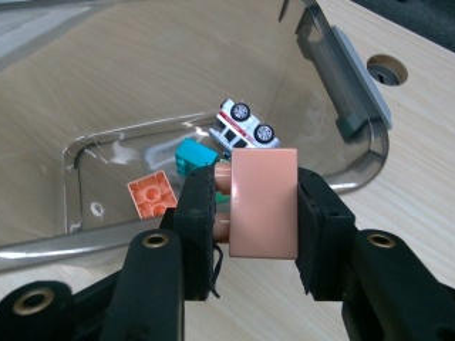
In image terms, which way, left or right, should the gripper shift to go from the orange block @ <150, 189> over to the white toy car?
Right.

Which direction, as seen by the camera, would carry the white toy car toward the orange block @ <150, 189> rather than away from it: right or left?
Left.

Using the usual image convention with the origin at the top-left corner, which has a greater row index: the white toy car or the pink block @ <263, 235>?
The pink block.

Cutting a taut straight cable from the camera to each object, which object, the pink block @ <263, 235> or the white toy car, gets the shorter cable?
The pink block.

